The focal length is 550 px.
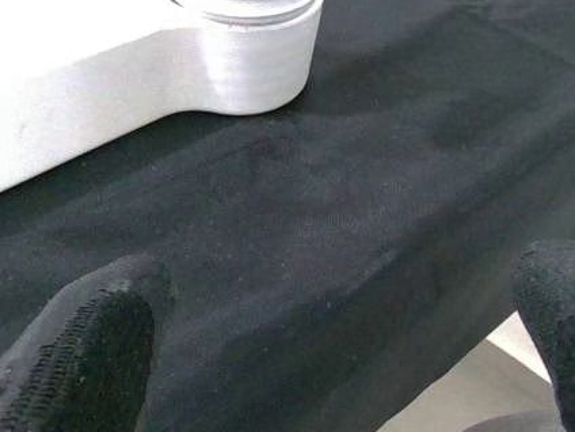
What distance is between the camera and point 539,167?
0.28m

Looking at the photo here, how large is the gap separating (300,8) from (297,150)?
6.3 cm

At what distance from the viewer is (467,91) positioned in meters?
0.30

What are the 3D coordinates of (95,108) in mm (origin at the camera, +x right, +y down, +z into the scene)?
(-80, -45, 234)

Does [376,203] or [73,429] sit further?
[376,203]

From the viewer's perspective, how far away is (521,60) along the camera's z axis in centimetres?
32.3

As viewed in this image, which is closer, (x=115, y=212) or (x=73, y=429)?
(x=73, y=429)

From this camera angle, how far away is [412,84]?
11.72 inches

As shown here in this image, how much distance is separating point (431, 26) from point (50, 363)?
320mm

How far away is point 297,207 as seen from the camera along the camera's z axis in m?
0.24

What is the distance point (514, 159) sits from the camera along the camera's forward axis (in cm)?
27.1

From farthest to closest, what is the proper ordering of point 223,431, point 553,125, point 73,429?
1. point 553,125
2. point 223,431
3. point 73,429

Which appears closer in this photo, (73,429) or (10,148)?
(73,429)

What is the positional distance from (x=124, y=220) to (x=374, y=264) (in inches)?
4.09

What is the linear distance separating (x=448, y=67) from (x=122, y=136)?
0.18 metres

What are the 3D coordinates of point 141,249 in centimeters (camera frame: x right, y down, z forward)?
(-5.7, 1.3, 22.1)

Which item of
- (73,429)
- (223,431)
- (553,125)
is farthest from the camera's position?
(553,125)

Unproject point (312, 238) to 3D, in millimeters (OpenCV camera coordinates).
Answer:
(11, 9, 229)

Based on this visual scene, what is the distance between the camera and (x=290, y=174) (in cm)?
24.9

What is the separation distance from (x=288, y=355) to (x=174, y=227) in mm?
69

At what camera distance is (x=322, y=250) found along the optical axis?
0.23 metres

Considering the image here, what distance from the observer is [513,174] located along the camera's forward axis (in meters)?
0.27

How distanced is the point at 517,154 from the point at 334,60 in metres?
0.11
